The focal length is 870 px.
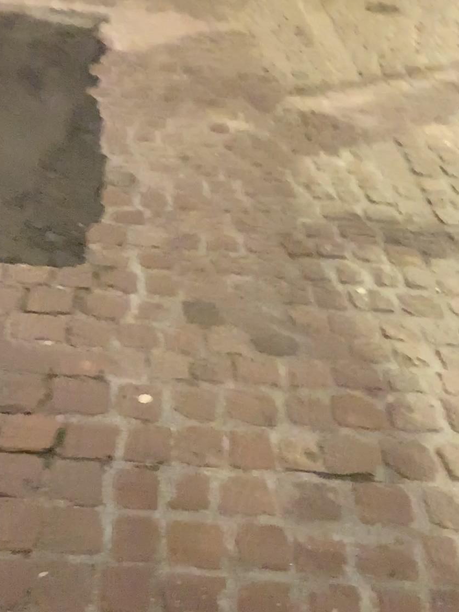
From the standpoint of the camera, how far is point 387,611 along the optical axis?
57.4 inches

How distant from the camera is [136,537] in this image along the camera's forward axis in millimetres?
1507

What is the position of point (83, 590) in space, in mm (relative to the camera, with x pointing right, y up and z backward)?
(-231, -446, -1412)

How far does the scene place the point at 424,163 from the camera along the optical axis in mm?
2863

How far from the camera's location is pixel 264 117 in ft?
9.87

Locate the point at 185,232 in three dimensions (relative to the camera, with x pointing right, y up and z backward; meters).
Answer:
(-0.12, 0.19, -2.32)

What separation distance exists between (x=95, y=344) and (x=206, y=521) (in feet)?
1.67

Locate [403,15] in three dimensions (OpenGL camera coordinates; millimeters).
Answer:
(865, 1437, -4228)

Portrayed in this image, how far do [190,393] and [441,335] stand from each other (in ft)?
2.16

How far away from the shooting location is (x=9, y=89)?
9.59 feet

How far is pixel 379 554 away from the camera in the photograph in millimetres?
1551

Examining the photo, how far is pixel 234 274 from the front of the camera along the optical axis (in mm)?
2189

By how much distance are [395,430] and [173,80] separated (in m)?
1.83

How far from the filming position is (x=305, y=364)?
1.94 metres

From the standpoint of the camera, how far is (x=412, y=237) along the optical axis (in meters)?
2.46

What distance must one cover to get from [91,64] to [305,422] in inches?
75.9
